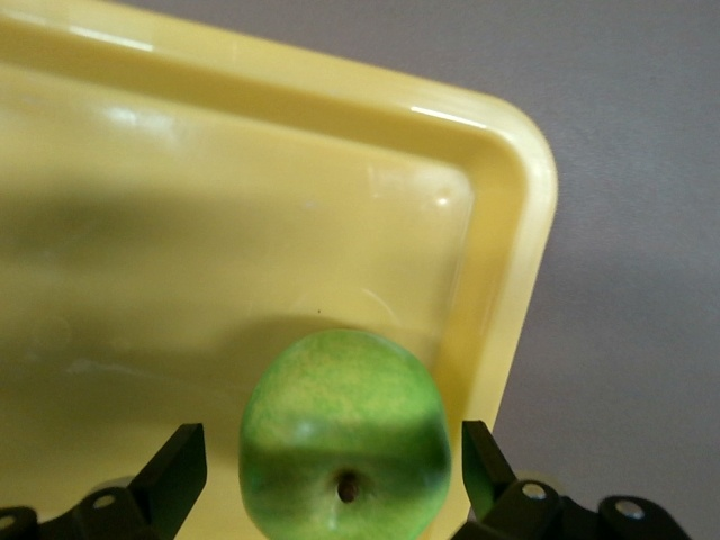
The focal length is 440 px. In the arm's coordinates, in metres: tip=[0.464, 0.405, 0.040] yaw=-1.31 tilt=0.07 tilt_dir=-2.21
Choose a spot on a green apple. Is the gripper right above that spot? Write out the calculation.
Green apple: pixel (345, 449)
Where the gripper would land: (334, 430)
Gap right in the picture ≈ 0.003 m
Gap up in the picture ≈ 0.008 m (as if seen from straight overhead; perspective puts the point's pixel below the landing spot)
Picture right, in the arm's axes = (cos(yaw), sin(yaw)) = (cos(-1.31), sin(-1.31)) = (0.258, -0.966)
Picture up, in the arm's axes = (-sin(yaw), cos(yaw)) = (0.966, 0.258)
Move = gap right * picture right + gap up * picture up = 0.003 * (0.258, -0.966) + 0.008 * (0.966, 0.258) = (0.009, -0.001) m
Target = tip + move = (0.464, 0.405) + (0.009, -0.001) = (0.473, 0.404) m
Distance to move = sqrt(0.009^2 + (-0.001)^2) = 0.009 m
Lined up (within 0.02 m)? 0.009 < 0.02, so yes
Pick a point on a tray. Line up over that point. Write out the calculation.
Tray: pixel (221, 196)
Where the gripper would land: (334, 430)
Gap right in the picture ≈ -0.046 m
Gap up in the picture ≈ 0.087 m
Picture right, in the arm's axes = (cos(yaw), sin(yaw)) = (cos(-1.31), sin(-1.31)) = (0.258, -0.966)
Picture up, in the arm's axes = (-sin(yaw), cos(yaw)) = (0.966, 0.258)
Move = gap right * picture right + gap up * picture up = -0.046 * (0.258, -0.966) + 0.087 * (0.966, 0.258) = (0.072, 0.067) m
Target = tip + move = (0.464, 0.405) + (0.072, 0.067) = (0.536, 0.472) m
Distance to move = sqrt(0.072^2 + 0.067^2) = 0.098 m
Lined up before the move (within 0.02 m)? 0.098 >= 0.02, so no
